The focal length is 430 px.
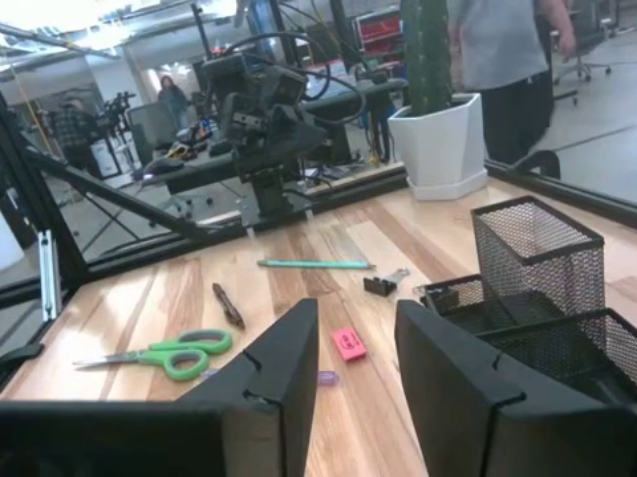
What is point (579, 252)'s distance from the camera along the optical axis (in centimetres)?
28.3

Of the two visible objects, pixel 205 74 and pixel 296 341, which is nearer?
pixel 296 341

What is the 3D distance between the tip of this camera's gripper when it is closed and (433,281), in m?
0.379

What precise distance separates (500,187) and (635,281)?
31.0 centimetres

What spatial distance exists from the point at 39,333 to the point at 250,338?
34.5 cm

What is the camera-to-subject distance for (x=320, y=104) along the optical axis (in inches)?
46.62

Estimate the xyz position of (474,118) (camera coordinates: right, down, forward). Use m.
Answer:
(0.231, -0.177, 0.633)

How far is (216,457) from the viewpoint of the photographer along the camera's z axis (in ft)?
0.118

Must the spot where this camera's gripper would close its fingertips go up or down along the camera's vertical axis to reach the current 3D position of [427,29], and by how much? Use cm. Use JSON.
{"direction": "up", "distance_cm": 31.3}

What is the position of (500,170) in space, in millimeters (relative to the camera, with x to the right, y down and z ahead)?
(294, -110, 689)

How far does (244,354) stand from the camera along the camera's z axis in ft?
0.242

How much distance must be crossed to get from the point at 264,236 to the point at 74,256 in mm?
323

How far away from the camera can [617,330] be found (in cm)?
28.6

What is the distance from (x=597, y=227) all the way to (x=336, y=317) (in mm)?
316

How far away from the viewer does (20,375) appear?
499 millimetres

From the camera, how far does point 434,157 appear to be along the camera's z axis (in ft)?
2.142

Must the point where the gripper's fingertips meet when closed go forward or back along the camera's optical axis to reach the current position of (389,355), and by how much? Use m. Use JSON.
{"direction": "forward", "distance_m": 0.266}

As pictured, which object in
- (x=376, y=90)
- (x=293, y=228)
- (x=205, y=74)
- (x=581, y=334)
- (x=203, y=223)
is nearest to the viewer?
(x=581, y=334)

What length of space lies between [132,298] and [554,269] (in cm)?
55.2

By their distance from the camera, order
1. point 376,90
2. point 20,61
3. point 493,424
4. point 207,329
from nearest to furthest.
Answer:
point 493,424, point 207,329, point 376,90, point 20,61

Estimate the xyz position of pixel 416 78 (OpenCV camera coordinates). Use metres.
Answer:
(0.146, -0.239, 0.642)

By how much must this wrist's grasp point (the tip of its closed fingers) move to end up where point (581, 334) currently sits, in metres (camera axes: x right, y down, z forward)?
(0.176, 0.049, 0.191)

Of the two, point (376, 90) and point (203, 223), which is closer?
point (203, 223)

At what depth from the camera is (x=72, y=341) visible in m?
0.548

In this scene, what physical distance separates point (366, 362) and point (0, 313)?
0.748 metres

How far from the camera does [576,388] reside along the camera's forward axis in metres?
0.289
